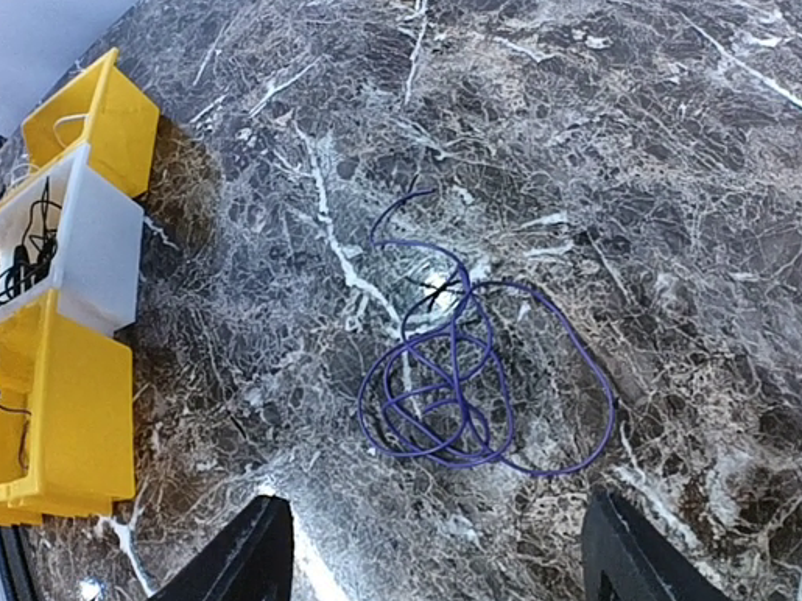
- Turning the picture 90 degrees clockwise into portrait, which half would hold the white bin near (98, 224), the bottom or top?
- Top.
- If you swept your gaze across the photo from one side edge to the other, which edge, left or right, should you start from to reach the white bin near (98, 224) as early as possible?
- Left.
